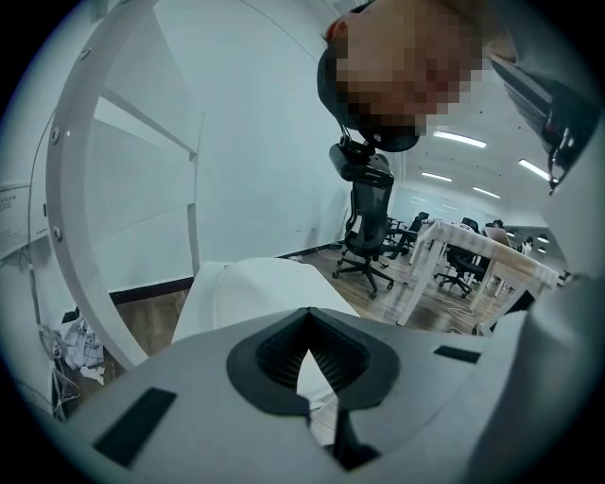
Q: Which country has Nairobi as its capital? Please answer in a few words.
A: Nairobi is Kenya's capital.
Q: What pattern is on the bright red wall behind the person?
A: The wall is plain white.
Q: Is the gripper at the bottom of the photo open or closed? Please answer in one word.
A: Open
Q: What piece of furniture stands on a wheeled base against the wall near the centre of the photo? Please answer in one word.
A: Chair
Q: Give me the direct distance from the spot near column 250, row 287 to the point at column 184, row 237. Measure in centimeters.
A: 63.9
